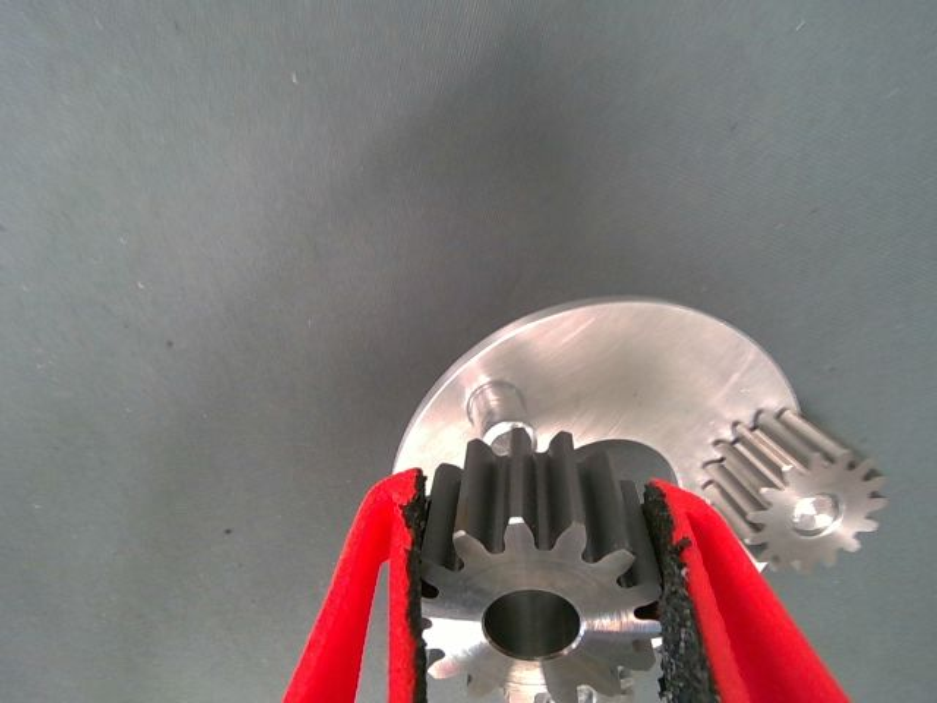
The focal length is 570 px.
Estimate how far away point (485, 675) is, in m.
0.092
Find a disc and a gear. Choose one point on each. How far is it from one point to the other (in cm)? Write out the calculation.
Disc: pixel (659, 374), depth ≈ 16.5 cm
Gear: pixel (795, 494), depth ≈ 15.2 cm
Gap across the image ≈ 4.6 cm
Depth gap = 16.5 - 15.2 = 1.3 cm
Distance = √(gap across the image² + depth gap²) = √(4.6² + 1.3²) = 4.8 cm
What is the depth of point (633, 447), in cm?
17.9
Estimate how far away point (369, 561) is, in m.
0.078
